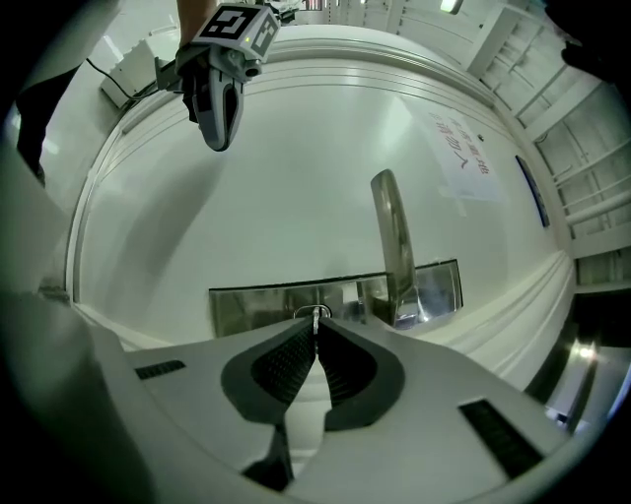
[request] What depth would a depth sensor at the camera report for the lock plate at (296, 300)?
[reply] 15.4 centimetres
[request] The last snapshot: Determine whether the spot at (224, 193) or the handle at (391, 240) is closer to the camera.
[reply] the handle at (391, 240)
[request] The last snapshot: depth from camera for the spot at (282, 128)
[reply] 21.4 centimetres
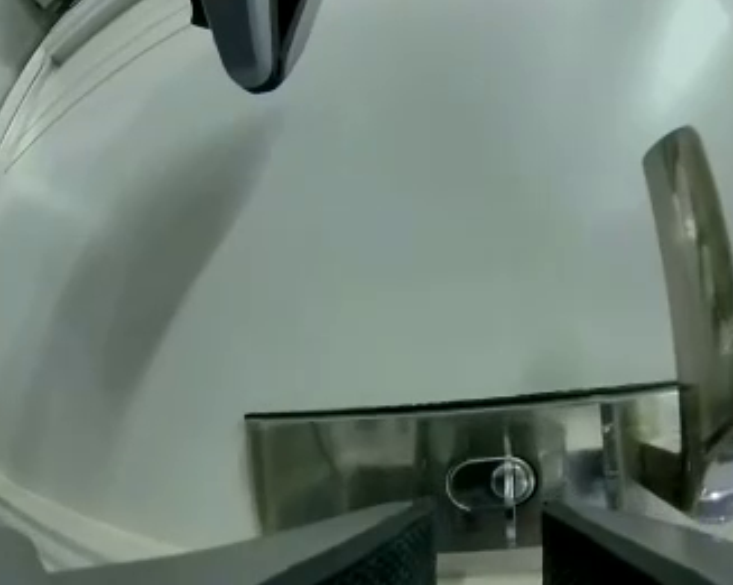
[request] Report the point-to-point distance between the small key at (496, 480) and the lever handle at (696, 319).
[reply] 9.9 centimetres
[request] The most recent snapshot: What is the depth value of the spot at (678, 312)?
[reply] 7.2 centimetres
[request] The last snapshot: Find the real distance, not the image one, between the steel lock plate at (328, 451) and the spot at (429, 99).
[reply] 20.8 centimetres
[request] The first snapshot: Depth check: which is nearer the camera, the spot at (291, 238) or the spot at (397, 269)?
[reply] the spot at (397, 269)
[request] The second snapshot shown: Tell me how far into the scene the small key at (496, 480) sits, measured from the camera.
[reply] 11.8 centimetres
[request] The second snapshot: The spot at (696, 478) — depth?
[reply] 5.4 centimetres
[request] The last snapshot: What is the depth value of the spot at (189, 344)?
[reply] 21.3 centimetres
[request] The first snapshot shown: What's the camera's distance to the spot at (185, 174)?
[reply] 20.2 centimetres
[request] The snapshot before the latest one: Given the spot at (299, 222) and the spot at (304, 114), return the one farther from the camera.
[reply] the spot at (304, 114)
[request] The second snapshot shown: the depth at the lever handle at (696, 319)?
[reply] 6.5 centimetres
